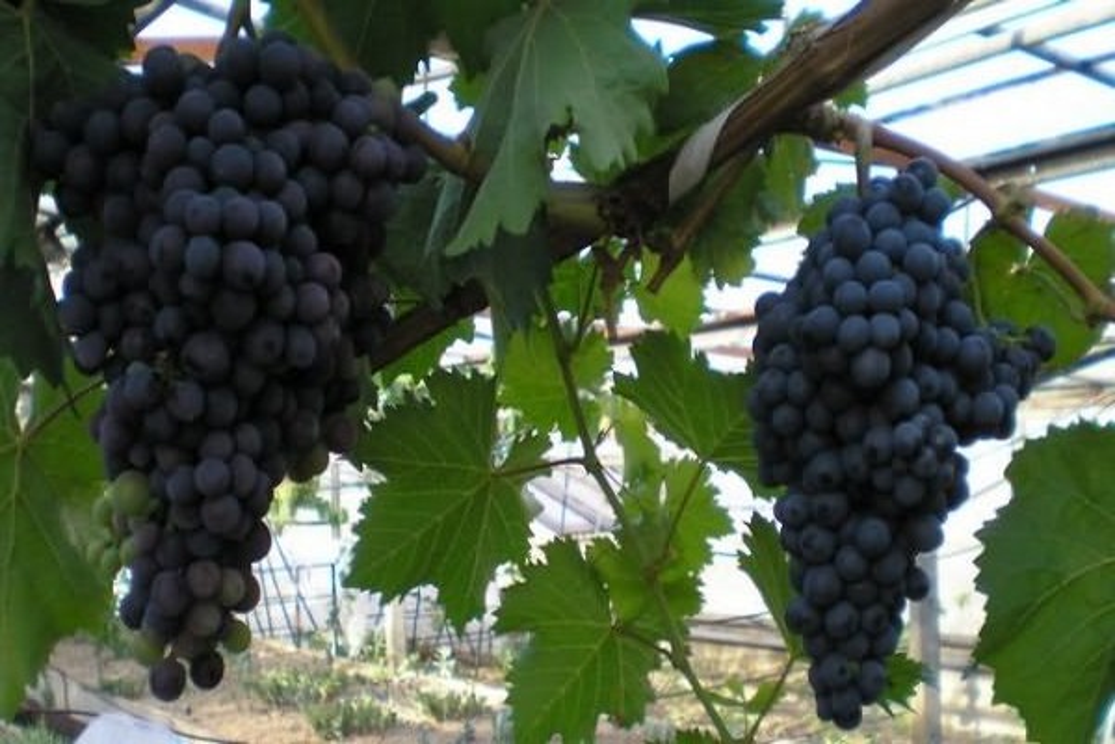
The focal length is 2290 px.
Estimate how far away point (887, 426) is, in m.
0.946
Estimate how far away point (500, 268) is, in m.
0.977
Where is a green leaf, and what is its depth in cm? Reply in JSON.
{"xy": [443, 497], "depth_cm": 126.9}
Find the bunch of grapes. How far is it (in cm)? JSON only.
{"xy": [222, 313], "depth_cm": 84.4}
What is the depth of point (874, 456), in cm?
94.1
